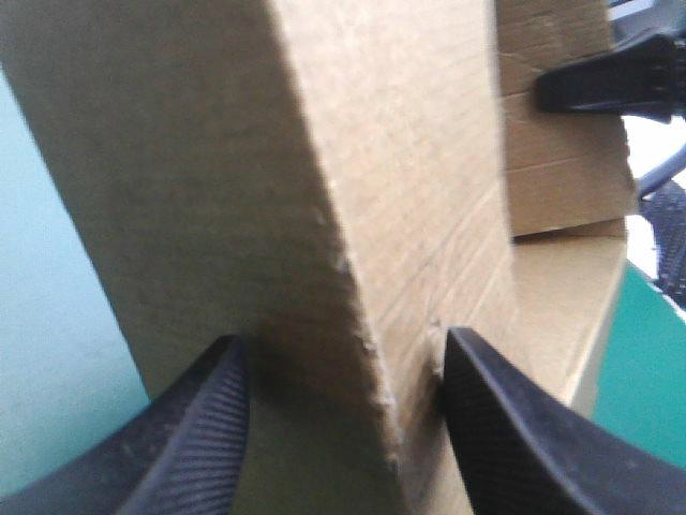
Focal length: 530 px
Would you say the thick folded wall near 322,214 or pixel 598,135 is farther from the camera?
=> Pixel 598,135 is deeper.
Could you estimate how much farther pixel 100,52 is from the camera than pixel 252,20 (cm)?
=> Estimated 2.8 cm.
How much distance separates the camera from pixel 81,441 (cm)?
=> Roughly 34.0 cm from the viewpoint.
Check which of pixel 626,151 and pixel 212,265 is farther from the camera.
=> It's pixel 626,151.
I'm wondering how far the thick folded wall near 322,214 is from pixel 598,135. Answer in cm.
=> About 29.9 cm.
What depth does the camera see pixel 147,75 at (cm)?
=> It's roughly 10.6 cm from the lens.
Find the real distance, not the image one, between pixel 212,265 and pixel 252,20. Answer in cm.
=> Approximately 5.4 cm.
